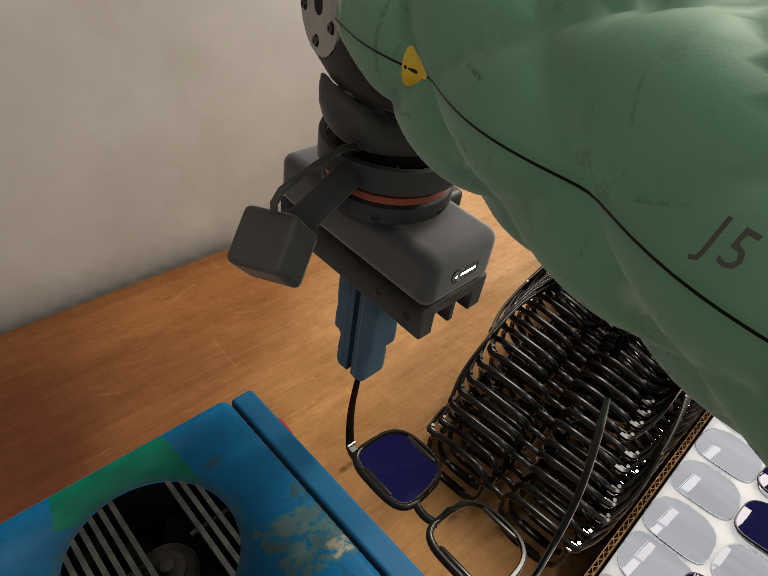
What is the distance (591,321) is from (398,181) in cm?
35.3

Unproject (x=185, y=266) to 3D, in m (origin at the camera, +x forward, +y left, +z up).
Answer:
(0.678, 0.226, 0.024)

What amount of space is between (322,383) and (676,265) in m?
0.48

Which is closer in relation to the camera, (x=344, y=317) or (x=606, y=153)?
(x=606, y=153)

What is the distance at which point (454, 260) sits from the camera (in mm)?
264

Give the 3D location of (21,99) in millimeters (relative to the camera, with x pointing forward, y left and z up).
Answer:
(491, 298, 155)

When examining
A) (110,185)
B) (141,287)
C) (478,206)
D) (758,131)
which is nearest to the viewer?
(758,131)

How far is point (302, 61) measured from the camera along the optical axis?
65.7cm

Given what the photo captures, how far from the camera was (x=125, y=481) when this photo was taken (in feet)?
1.16

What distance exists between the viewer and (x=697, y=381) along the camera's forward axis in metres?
0.13

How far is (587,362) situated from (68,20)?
1.685 feet

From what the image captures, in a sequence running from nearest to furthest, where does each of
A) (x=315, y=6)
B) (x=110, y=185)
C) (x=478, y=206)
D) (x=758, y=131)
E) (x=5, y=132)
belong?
(x=758, y=131) < (x=315, y=6) < (x=5, y=132) < (x=110, y=185) < (x=478, y=206)

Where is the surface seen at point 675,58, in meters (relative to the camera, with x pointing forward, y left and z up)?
(0.109, -0.053, 0.042)

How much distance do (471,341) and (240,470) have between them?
0.32m

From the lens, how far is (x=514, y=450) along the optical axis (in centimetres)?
44.6

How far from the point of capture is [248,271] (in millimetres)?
230

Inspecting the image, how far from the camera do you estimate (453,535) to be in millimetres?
455

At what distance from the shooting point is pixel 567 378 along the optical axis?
495 millimetres

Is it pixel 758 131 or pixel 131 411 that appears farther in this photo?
pixel 131 411

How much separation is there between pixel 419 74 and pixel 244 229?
8.9 centimetres

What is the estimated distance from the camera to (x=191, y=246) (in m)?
0.69

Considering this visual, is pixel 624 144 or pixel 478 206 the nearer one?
pixel 624 144

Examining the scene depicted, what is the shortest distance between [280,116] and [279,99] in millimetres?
20
